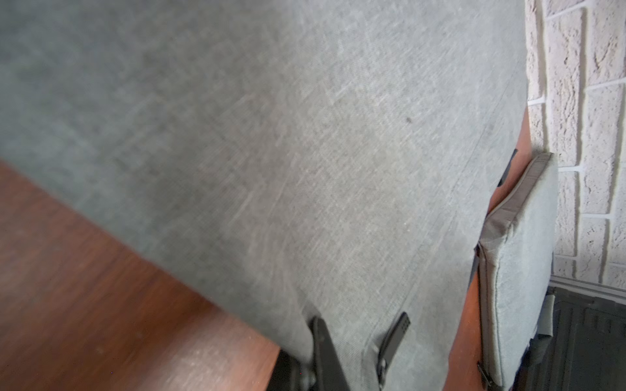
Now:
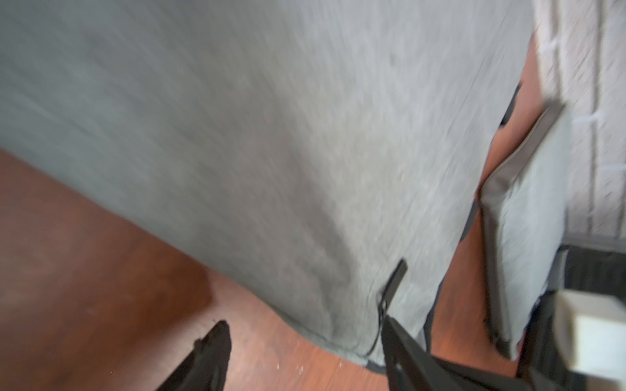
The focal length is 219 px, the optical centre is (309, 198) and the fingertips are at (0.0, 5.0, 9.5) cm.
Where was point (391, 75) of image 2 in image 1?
[406, 134]
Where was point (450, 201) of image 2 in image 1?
[452, 256]
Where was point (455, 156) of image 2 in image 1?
[458, 212]
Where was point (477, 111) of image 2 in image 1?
[479, 172]
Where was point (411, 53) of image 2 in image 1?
[426, 115]
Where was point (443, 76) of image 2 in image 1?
[451, 139]
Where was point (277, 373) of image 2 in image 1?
out of view
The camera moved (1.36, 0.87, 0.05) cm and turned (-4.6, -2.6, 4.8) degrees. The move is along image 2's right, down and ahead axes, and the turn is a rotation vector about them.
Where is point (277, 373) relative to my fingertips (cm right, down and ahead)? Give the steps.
Same point in image 1: out of view, so can't triangulate
Depth by eye ≈ 12.6 cm
Right of the camera ≈ -1.8 cm
Down from the camera ≈ 9.5 cm
Offset = (right, down, depth) - fingertips = (-1.8, 9.5, 12.6) - (0.0, 5.0, 9.5) = (-1.8, 4.5, 3.1) cm
Between the fingers? no
